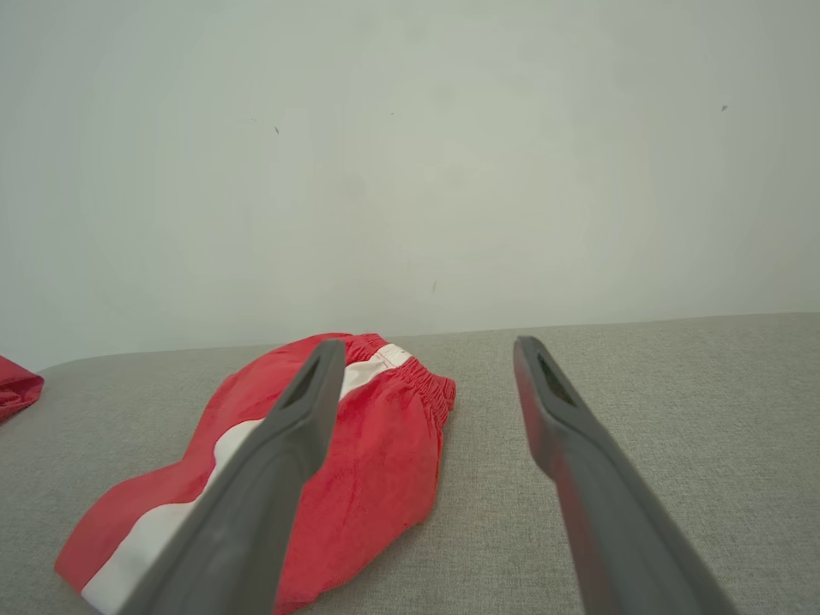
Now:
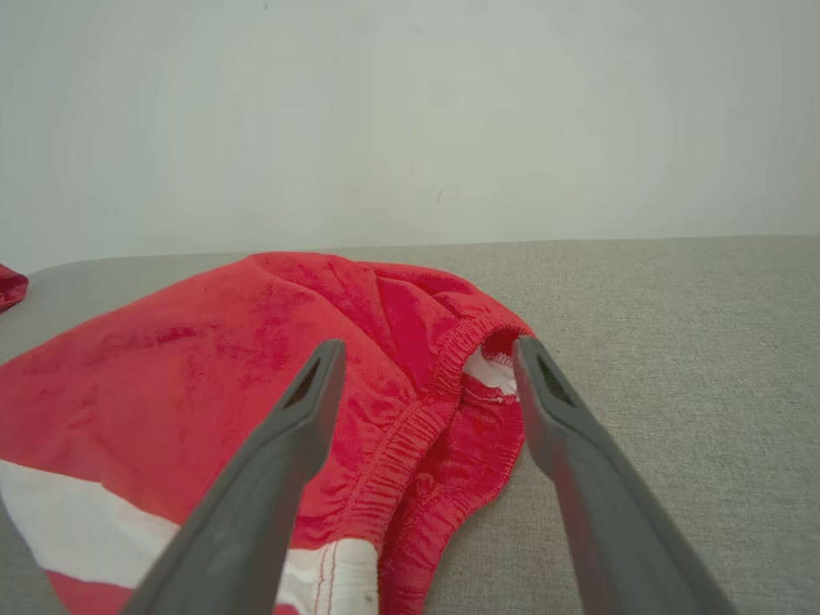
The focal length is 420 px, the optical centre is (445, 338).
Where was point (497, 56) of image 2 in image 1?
[481, 169]
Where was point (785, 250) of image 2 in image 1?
[750, 330]
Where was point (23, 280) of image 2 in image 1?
[39, 380]
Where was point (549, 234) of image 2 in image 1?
[536, 317]
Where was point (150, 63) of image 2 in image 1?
[169, 178]
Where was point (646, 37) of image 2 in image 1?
[608, 151]
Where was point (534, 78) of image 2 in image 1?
[514, 186]
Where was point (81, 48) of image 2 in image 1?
[105, 164]
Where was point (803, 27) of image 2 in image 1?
[742, 137]
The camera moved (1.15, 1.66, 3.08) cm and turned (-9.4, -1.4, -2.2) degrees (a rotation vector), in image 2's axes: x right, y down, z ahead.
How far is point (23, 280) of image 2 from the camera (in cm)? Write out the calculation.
Match in image 1: (39, 380)
Lens distortion: too large to triangulate
Depth ≈ 44.1 cm
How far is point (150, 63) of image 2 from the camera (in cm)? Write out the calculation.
Match in image 1: (169, 178)
Lens distortion: too large to triangulate
Depth ≈ 54.4 cm
